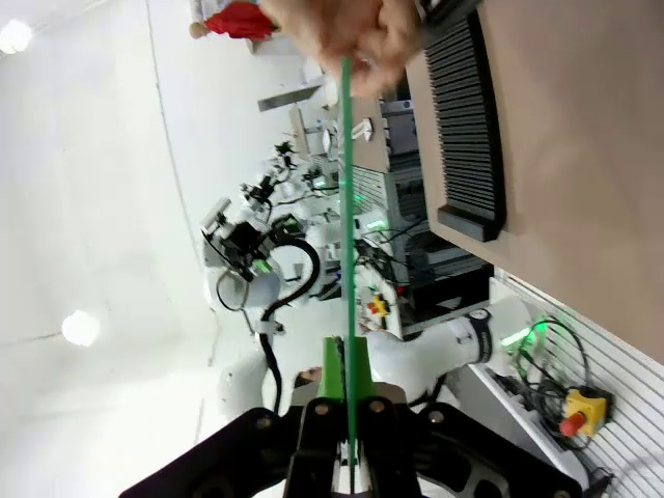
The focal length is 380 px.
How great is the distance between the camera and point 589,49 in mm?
296

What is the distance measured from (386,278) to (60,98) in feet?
16.323

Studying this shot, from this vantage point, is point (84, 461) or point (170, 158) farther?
point (170, 158)

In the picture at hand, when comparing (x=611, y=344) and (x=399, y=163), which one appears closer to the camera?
(x=611, y=344)

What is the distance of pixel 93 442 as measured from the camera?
3.048m

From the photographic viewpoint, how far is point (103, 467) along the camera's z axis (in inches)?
107.22

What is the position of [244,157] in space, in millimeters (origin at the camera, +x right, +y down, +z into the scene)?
(-1219, -1348, 4862)

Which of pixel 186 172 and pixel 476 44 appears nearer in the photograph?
pixel 476 44

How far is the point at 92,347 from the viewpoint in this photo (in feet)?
15.442

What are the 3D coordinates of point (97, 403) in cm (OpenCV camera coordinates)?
(-292.1, 181.1, 369.7)

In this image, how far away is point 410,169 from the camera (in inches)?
70.74

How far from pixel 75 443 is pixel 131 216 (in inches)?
121.12

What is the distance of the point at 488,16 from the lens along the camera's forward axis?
446 millimetres

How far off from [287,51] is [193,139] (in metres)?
1.757

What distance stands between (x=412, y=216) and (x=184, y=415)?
317.3cm

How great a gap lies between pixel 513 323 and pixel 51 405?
5284mm

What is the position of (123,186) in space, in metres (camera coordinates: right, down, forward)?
(-2.877, -0.959, 4.498)

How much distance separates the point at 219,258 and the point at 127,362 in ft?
16.308

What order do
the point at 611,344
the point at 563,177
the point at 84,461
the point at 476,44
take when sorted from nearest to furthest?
1. the point at 563,177
2. the point at 476,44
3. the point at 611,344
4. the point at 84,461

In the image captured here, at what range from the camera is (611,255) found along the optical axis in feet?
1.170

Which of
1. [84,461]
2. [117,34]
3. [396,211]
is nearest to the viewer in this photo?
[396,211]

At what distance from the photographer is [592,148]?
1.143 ft

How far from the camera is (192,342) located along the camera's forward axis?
5.131 m
